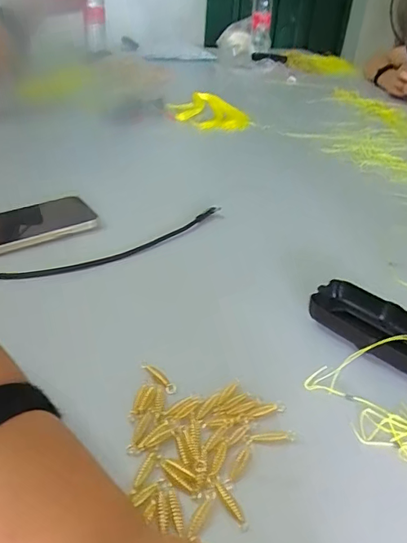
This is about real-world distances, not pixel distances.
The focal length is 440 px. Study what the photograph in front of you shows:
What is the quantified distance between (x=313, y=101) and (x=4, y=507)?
0.967 m

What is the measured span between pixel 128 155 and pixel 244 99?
0.607 metres

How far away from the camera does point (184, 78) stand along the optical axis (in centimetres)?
103.6

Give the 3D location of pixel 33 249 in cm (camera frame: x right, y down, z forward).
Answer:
(-17.0, -2.2, 44.0)

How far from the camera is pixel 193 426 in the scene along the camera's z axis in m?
0.280

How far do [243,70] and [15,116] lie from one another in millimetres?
628

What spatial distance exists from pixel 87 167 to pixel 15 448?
0.636 meters

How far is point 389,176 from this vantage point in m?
0.641

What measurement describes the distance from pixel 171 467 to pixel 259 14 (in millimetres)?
1249

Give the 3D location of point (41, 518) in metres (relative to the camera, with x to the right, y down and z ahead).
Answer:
(-0.061, 0.093, 0.167)

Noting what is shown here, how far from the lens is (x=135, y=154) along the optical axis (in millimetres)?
766

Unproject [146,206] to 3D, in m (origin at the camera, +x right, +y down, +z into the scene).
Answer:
(-0.119, -0.134, 0.909)

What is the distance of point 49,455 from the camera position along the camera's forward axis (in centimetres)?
19.2

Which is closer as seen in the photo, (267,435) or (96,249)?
(267,435)

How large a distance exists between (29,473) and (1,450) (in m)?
0.016

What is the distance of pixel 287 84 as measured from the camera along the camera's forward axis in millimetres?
1029

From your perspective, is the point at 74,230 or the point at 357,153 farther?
the point at 357,153

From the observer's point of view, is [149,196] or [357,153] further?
[149,196]

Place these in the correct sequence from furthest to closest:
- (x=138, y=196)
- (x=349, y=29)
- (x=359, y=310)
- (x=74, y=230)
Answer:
1. (x=349, y=29)
2. (x=138, y=196)
3. (x=74, y=230)
4. (x=359, y=310)

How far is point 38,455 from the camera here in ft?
0.623

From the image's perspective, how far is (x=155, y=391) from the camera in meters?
0.301

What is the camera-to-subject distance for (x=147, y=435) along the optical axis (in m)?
0.273

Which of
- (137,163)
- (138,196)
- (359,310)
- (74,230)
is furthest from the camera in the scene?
(138,196)
